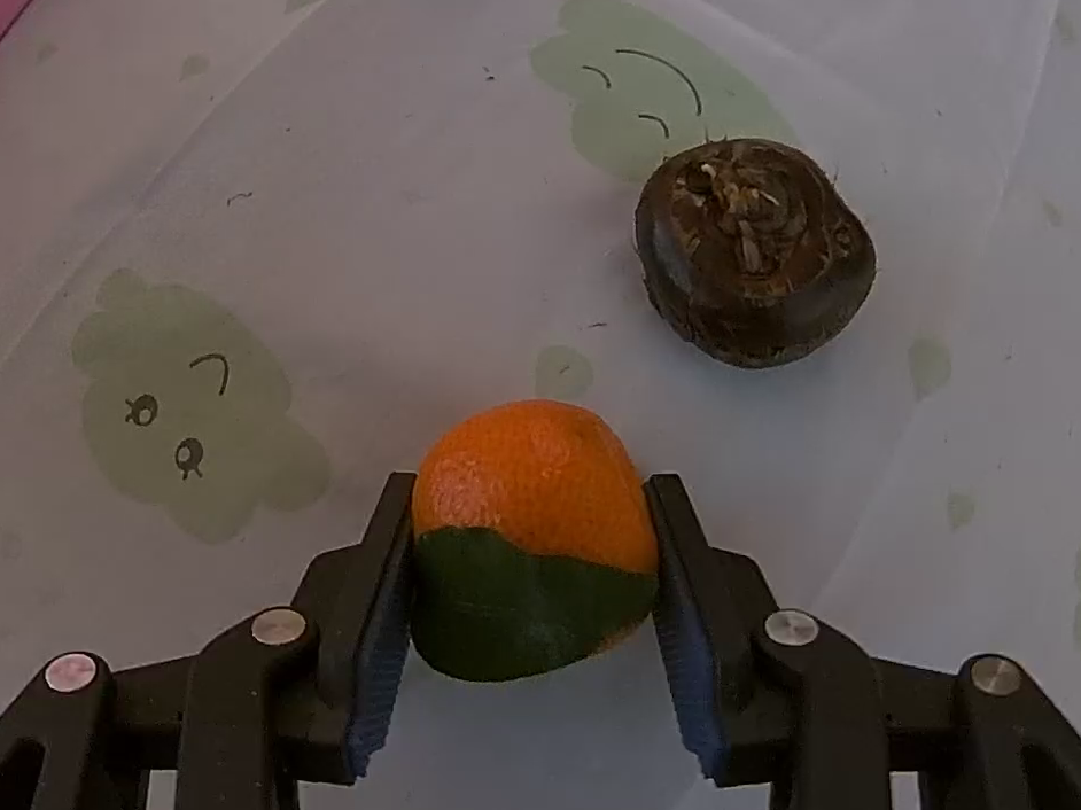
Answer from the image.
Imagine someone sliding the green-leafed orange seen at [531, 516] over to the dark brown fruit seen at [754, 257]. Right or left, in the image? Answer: right
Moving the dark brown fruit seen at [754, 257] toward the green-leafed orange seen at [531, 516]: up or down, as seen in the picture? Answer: down
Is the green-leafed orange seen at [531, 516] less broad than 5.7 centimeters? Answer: yes
